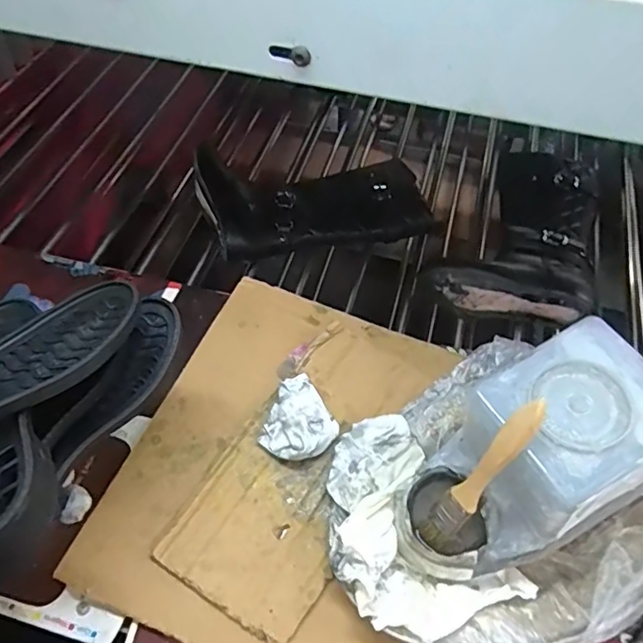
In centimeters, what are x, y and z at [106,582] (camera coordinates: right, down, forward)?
(-16.2, 19.6, 41.0)

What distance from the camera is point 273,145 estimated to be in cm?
126.4

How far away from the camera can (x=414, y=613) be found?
0.39 m

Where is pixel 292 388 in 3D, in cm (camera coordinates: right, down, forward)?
(-2.5, 6.0, 48.6)

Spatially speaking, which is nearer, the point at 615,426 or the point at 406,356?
the point at 615,426

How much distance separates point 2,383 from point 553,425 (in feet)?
1.12

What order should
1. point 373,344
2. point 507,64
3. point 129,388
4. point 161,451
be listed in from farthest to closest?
point 373,344
point 161,451
point 129,388
point 507,64

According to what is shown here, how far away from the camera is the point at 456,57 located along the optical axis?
1.076ft

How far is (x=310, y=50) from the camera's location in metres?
0.35

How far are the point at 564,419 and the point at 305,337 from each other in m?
0.26

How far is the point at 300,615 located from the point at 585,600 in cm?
20.7

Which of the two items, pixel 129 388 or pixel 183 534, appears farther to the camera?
pixel 183 534

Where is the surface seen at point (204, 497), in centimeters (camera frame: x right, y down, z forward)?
(-9.4, 14.2, 43.9)

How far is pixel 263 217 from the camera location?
65.5cm

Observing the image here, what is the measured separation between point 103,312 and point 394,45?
25.1cm

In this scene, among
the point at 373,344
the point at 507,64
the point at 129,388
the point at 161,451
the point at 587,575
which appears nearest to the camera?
the point at 507,64

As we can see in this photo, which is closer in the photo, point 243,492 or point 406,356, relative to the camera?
point 243,492

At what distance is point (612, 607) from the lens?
0.39 meters

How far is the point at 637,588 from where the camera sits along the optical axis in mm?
397

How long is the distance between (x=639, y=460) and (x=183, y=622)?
327mm

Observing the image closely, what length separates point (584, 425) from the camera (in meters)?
0.35

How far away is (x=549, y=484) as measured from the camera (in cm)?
33.3

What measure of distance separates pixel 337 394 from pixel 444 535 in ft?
0.52
